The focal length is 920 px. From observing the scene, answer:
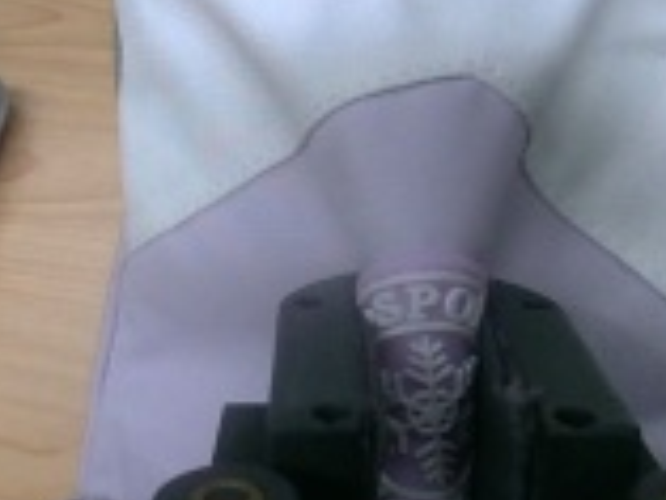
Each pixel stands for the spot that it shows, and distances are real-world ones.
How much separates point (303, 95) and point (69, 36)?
0.252 meters

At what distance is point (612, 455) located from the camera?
75 mm

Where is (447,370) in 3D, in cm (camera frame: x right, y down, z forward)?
(1.2, 1.3, 9.5)

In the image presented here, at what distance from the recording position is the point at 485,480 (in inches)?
3.50

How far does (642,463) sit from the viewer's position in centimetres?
7.6

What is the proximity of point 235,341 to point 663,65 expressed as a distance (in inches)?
2.66

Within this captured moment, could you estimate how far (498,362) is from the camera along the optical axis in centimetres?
8.9

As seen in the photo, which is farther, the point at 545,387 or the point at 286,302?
the point at 286,302

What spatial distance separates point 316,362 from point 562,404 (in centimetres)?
2.3

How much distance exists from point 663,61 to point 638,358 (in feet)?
0.127

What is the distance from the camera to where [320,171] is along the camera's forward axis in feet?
0.372

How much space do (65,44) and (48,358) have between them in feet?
0.411

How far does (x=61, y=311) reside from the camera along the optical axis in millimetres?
283

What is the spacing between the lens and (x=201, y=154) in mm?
127

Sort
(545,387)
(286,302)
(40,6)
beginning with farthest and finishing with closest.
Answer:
(40,6)
(286,302)
(545,387)

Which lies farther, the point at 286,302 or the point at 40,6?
the point at 40,6

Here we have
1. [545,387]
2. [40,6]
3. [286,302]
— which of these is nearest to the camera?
[545,387]

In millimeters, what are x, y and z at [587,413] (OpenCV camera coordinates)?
(21, 14, 77)

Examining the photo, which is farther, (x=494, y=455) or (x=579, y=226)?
(x=579, y=226)

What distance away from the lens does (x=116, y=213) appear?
0.298 meters

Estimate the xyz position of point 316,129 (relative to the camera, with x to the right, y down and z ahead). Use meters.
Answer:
(-0.002, -0.014, 0.113)

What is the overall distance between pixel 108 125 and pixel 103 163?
16 millimetres

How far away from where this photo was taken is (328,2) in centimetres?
11.2
